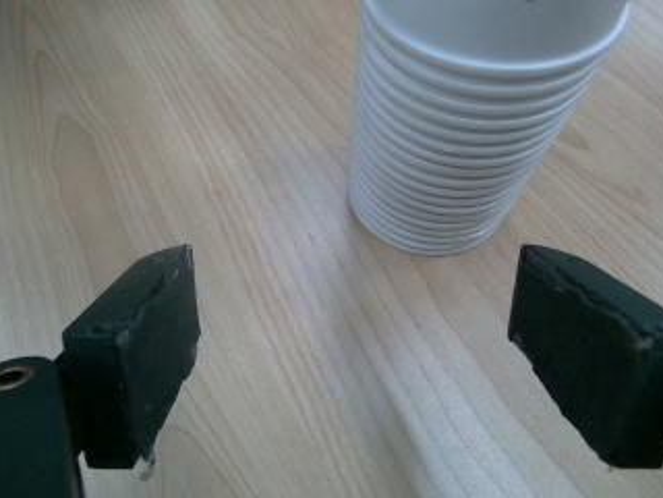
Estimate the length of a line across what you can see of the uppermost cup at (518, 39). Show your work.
True size ≈ 5.7 cm
Endpoints: (386, 39), (614, 39)
Size in pixels = 614 − 386 = 228 px
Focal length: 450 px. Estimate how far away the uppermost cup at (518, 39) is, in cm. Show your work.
Depth = focal length × true size / size in pixels = 450 × 5.7 / 228 = 11.2 cm
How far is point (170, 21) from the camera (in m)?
0.272
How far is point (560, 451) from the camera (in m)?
0.154
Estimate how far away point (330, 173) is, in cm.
21.4
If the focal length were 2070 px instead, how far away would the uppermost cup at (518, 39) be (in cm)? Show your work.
Depth = focal length × true size / size in pixels = 2070 × 5.7 / 228 = 51.8 cm
